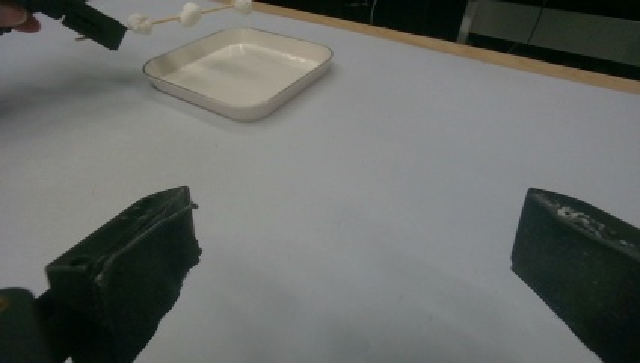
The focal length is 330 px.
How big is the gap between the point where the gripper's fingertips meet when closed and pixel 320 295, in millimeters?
75

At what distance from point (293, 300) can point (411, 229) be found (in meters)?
0.082

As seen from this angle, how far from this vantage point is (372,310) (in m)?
0.161

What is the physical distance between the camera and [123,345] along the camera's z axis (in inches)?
2.37

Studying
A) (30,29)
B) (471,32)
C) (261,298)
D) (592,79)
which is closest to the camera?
(261,298)

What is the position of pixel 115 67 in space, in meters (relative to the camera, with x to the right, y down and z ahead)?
(-0.222, -0.124, 0.354)

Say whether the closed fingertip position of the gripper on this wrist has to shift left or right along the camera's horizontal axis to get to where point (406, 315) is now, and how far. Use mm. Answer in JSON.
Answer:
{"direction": "right", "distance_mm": 34}

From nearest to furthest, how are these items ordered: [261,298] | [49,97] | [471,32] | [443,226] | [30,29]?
[261,298]
[443,226]
[30,29]
[49,97]
[471,32]

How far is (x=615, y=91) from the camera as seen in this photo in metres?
0.327

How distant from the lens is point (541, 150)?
255 mm

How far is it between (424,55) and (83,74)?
1.237 ft

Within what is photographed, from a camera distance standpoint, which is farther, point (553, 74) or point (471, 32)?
point (471, 32)

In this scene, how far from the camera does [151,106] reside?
29.7 cm

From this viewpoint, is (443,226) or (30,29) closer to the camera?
(443,226)

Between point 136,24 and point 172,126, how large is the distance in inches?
3.63

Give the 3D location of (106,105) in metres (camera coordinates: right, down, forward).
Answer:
(-0.194, -0.069, 0.297)

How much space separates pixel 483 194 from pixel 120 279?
217 mm

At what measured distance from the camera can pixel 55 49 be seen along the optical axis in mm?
388

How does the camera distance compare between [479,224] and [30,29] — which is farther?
[30,29]

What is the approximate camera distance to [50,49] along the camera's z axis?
1.272 ft

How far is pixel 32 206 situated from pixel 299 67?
260 mm

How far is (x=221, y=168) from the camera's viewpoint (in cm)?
23.5

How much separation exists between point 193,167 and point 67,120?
0.139 meters

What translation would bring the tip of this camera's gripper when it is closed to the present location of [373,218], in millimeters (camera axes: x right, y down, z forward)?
(25, 17, 91)

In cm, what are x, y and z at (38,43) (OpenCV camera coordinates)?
(-34.4, -16.9, 40.0)

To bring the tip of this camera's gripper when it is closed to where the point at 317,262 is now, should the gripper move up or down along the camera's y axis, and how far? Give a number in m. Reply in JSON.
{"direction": "down", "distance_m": 0.038}

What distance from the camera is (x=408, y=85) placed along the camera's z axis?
33.1 cm
